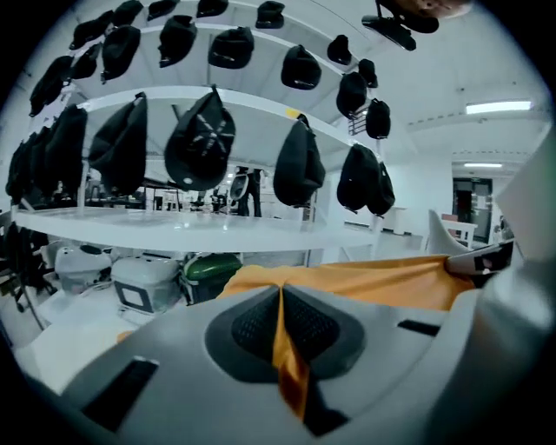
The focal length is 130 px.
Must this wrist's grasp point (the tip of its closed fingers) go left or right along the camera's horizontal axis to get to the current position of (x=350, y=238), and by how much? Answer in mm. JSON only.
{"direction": "right", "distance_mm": 293}

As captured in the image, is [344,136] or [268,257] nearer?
[344,136]

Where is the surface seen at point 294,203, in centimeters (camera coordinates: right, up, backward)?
(4.2, 4.6, -36.0)

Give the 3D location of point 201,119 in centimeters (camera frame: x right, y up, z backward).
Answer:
(-15.6, 20.5, -20.4)

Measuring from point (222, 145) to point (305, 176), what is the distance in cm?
19.3

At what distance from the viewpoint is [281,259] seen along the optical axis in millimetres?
1109

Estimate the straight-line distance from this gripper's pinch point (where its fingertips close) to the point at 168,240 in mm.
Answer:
306

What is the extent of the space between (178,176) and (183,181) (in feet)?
0.050

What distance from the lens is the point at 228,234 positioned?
31.9 cm

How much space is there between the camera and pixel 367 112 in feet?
1.705

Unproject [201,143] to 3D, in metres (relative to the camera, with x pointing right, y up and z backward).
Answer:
(-0.154, 0.154, -0.220)

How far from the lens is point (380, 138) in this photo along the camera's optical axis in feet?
1.789

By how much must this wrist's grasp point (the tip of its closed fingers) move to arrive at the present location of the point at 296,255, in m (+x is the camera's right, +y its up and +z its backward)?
(0.155, -0.271, -1.059)

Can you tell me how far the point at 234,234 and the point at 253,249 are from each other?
6.2cm

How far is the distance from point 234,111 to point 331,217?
0.972m

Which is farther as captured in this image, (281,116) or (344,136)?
(344,136)

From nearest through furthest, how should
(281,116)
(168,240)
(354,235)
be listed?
(168,240) < (281,116) < (354,235)

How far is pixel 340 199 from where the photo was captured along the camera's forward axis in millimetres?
511

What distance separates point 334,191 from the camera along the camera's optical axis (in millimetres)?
1024

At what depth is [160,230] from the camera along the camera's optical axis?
0.249 metres

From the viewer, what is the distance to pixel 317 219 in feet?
3.627

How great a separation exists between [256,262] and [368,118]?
1.219m

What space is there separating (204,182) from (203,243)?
14.6 cm

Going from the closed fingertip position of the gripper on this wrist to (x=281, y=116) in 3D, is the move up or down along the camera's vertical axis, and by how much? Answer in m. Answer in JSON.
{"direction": "up", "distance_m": 0.360}

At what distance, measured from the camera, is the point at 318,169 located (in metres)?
0.318

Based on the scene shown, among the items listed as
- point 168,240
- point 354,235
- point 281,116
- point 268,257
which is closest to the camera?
point 168,240
